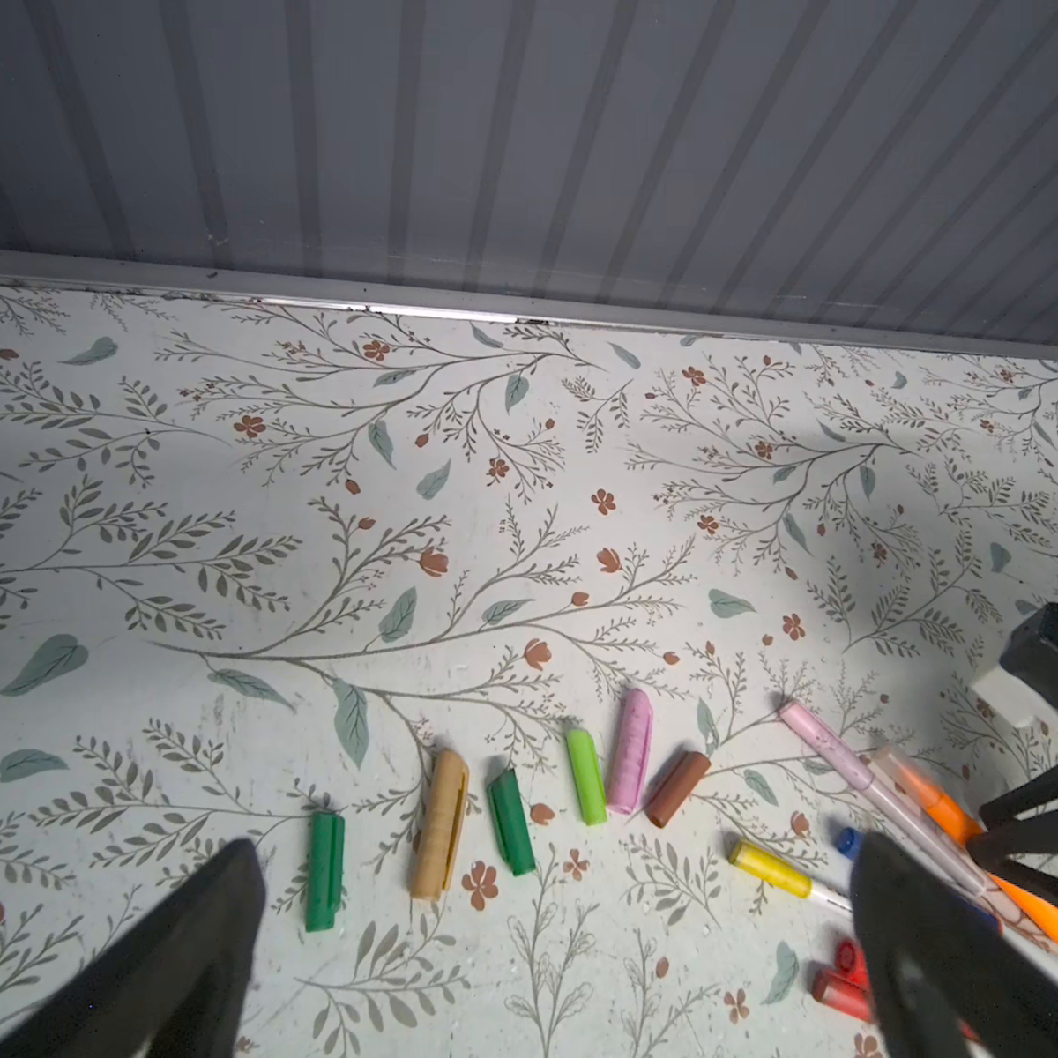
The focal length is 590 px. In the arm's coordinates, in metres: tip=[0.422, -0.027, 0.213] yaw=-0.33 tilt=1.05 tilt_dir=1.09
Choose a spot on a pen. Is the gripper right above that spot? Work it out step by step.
Pen: pixel (902, 813)
Spot straight below the gripper: (431, 911)
Error right in the image: about 0.253 m
Error up in the image: about 0.041 m
Image right, in the arm's axes = (cos(yaw), sin(yaw)) = (cos(-0.33), sin(-0.33)) = (0.946, -0.324)
Image up, in the arm's axes = (-sin(yaw), cos(yaw)) = (0.324, 0.946)
Move = error right * image right + error up * image up = 0.253 * (0.946, -0.324) + 0.041 * (0.324, 0.946) = (0.253, -0.043) m
New position = tip + move = (0.422, -0.027) + (0.253, -0.043) = (0.675, -0.070) m
Length of the move = sqrt(0.253^2 + (-0.043)^2) = 0.257 m
Lined up (within 0.02 m)? 0.257 >= 0.02, so no
